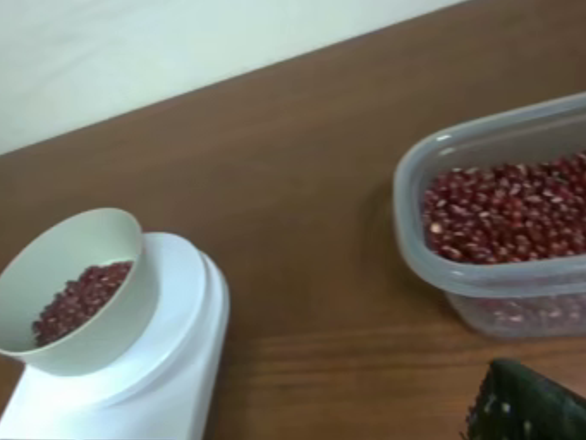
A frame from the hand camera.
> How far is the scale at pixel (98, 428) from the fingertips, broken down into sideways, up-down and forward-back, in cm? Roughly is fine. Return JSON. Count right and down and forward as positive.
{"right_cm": -7, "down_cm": 21, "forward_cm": 17}
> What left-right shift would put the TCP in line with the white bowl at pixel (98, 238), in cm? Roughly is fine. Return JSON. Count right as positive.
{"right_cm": -9}
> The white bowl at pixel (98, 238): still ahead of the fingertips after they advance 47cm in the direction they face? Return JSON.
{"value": false}
